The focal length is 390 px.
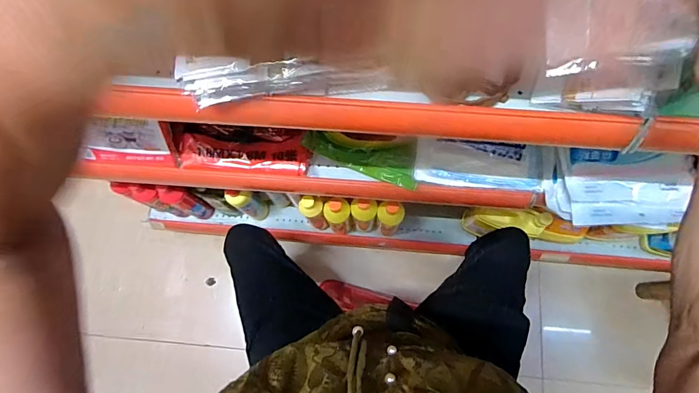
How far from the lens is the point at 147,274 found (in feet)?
3.66

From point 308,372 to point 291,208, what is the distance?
809mm

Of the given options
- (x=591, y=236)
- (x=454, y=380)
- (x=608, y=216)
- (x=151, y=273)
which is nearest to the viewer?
(x=454, y=380)

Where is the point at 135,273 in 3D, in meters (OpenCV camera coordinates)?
(-0.598, 0.214, 1.094)

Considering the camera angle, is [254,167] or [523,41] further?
[254,167]

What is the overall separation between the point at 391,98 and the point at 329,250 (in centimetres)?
83.6

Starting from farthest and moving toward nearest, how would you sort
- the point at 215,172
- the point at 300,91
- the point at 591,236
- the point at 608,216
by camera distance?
1. the point at 591,236
2. the point at 215,172
3. the point at 608,216
4. the point at 300,91

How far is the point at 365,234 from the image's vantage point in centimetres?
104.9

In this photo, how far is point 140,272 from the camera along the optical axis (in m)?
1.10

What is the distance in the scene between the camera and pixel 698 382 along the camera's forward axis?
26.7 centimetres

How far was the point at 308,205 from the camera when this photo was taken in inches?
33.85

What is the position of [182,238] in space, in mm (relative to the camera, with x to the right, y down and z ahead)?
(-497, 126, 1167)

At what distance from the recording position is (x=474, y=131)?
475 millimetres

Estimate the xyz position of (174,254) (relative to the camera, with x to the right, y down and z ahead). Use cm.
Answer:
(-51.9, 17.2, 115.7)

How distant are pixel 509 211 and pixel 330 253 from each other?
0.59m

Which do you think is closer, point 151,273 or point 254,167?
point 254,167

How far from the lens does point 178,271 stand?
1165 millimetres

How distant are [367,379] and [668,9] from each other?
34.9 centimetres

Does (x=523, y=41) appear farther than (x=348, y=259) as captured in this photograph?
No

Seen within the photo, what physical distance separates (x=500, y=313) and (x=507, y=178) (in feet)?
0.75

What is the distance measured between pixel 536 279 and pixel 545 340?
171 millimetres

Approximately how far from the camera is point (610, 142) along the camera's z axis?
0.45m

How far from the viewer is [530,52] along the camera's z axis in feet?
1.45
